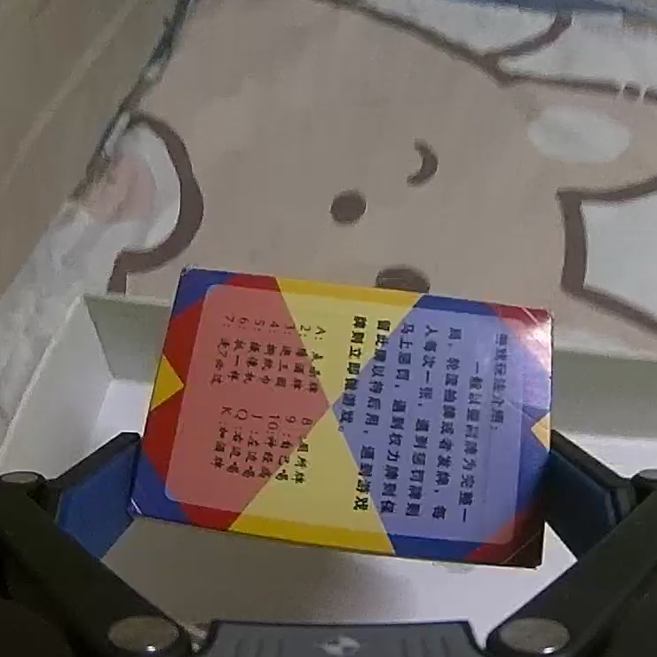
Question: The colourful card box: how long, in centimetres?
Answer: 8.4

Question: Is the fleece blanket at (367, 101) or is the colourful card box the farther one from the camera?
Answer: fleece blanket

Question: Teleop here, how wide is the colourful card box so I can set the jaws, in centimetres?
Answer: 5.6

Question: How far is the fleece blanket at (367, 101) from the colourful card box at (312, 414), in centimetres?
Answer: 28.5

